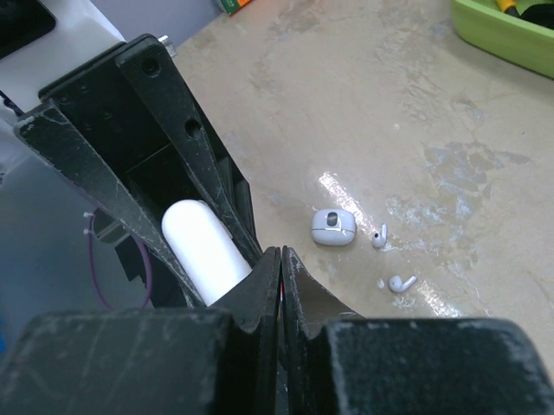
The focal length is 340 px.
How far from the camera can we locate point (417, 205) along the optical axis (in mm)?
416

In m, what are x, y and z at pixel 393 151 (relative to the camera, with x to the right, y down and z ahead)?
(0.145, -0.081, 0.451)

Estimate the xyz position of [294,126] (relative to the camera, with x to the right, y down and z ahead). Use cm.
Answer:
(1.6, -12.9, 51.1)

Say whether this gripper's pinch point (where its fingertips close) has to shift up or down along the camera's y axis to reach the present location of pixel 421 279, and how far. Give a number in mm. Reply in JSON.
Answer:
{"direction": "down", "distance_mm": 58}

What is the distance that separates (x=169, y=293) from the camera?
0.460m

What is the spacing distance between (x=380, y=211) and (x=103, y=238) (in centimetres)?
41.6

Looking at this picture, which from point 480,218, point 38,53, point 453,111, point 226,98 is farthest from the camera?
point 226,98

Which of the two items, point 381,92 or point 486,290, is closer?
point 486,290

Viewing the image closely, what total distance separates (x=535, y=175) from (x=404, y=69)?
22.7 centimetres

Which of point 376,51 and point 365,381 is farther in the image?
point 376,51

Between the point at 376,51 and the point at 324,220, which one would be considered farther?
the point at 376,51

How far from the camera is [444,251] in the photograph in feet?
1.273

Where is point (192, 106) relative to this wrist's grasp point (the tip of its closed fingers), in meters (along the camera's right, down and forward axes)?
(-0.042, -0.069, 0.013)

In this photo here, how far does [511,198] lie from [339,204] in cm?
19.7

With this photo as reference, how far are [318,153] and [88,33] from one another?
0.356m

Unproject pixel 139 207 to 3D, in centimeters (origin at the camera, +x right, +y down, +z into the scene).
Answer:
(-6.8, -0.3, 15.9)

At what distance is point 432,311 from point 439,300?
0.015 metres

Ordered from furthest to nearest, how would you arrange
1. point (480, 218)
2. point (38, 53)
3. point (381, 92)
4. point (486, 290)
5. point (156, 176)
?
1. point (381, 92)
2. point (480, 218)
3. point (486, 290)
4. point (156, 176)
5. point (38, 53)

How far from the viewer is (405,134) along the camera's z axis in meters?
0.455

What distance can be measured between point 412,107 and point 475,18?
0.125 metres

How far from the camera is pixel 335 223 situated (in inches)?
16.21

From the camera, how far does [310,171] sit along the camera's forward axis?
0.476 metres

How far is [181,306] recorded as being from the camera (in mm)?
449

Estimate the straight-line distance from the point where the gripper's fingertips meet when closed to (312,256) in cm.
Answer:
28.6

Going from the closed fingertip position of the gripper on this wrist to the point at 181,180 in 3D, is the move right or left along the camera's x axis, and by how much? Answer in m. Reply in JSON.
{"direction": "left", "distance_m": 0.059}

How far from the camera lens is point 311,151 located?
0.487 m

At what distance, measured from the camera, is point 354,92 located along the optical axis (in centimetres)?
50.3
